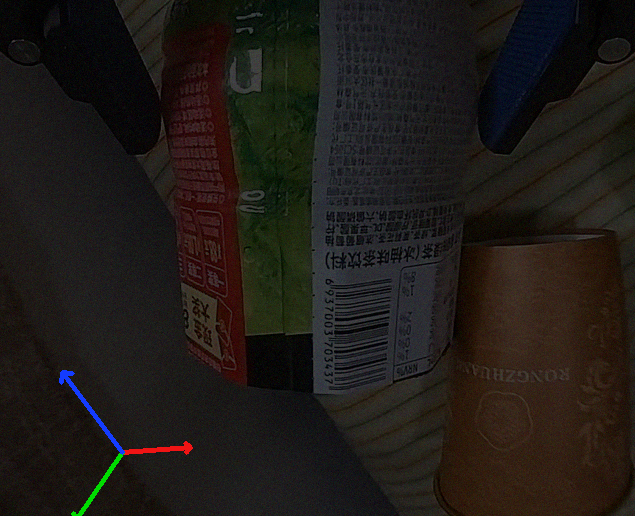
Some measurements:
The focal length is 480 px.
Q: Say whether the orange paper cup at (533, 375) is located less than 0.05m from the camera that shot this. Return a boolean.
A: False
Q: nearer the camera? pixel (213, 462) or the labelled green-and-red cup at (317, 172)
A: labelled green-and-red cup at (317, 172)
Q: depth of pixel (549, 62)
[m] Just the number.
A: 0.073
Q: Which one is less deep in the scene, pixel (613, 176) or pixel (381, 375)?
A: pixel (381, 375)
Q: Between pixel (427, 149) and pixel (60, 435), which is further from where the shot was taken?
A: pixel (60, 435)
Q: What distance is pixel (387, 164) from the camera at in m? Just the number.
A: 0.088
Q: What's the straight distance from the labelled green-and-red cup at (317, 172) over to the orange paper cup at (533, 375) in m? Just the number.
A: 0.072
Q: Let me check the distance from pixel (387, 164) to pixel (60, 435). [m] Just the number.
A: 0.121
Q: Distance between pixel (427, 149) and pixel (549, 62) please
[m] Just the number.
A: 0.030
